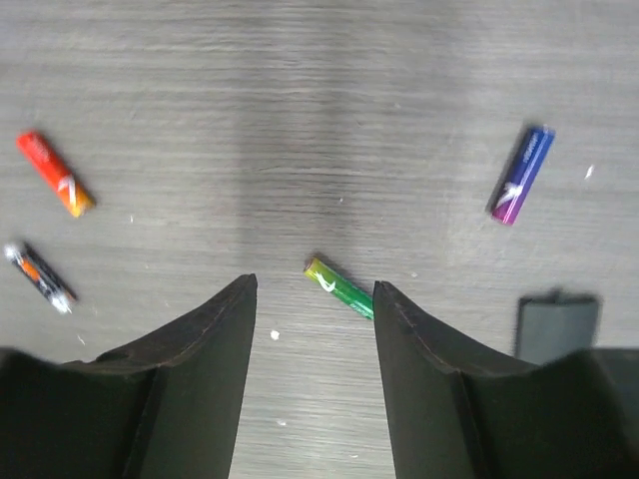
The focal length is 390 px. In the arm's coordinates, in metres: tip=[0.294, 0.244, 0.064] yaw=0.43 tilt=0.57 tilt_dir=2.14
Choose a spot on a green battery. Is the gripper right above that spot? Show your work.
Green battery: at (316, 269)
Spot straight below the gripper: (323, 246)
Error right in the image ~ -0.003 m
Error up in the image ~ -0.011 m
Image right, in the arm's axes = (cos(yaw), sin(yaw)) = (cos(0.43), sin(0.43)) = (0.909, 0.417)
Image up, in the arm's axes = (-sin(yaw), cos(yaw)) = (-0.417, 0.909)
Move = error right * image right + error up * image up = -0.003 * (0.909, 0.417) + (-0.011) * (-0.417, 0.909) = (0.002, -0.011) m
New position = tip + move = (0.294, 0.244) + (0.002, -0.011) = (0.296, 0.233) m
Length of the move = sqrt(0.002**2 + (-0.011)**2) = 0.011 m
Lined up (within 0.02 m)? 0.011 < 0.02, so yes
